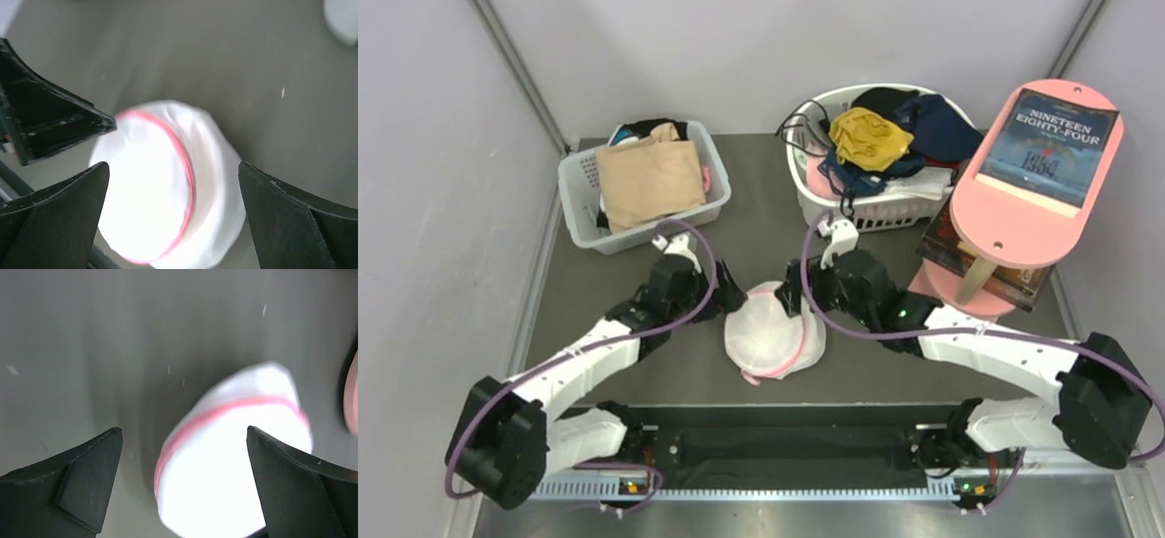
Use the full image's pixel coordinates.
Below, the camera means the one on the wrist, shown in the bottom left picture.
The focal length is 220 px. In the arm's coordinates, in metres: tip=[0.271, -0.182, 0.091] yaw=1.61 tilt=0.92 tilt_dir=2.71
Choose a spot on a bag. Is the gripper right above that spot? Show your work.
Bag: at (235, 454)
Going straight down, the gripper lands at: (144, 418)
Offset right in the image ≈ 0.054 m
Offset up in the image ≈ -0.026 m
Image right, in the arm's axes = (cos(yaw), sin(yaw)) = (cos(1.61), sin(1.61)) = (-0.039, 0.999)
Image up, in the arm's axes = (-sin(yaw), cos(yaw)) = (-0.999, -0.039)
Move = offset right · image right + offset up · image up = 0.054 · (-0.039, 0.999) + (-0.026) · (-0.999, -0.039) = (0.024, 0.055) m
Goal = tip + move = (0.271, -0.182) + (0.024, 0.055) = (0.295, -0.127) m
Distance to move = √(0.024² + 0.055²) = 0.060 m
Lined up (within 0.02 m)? 0.060 ≥ 0.02, so no
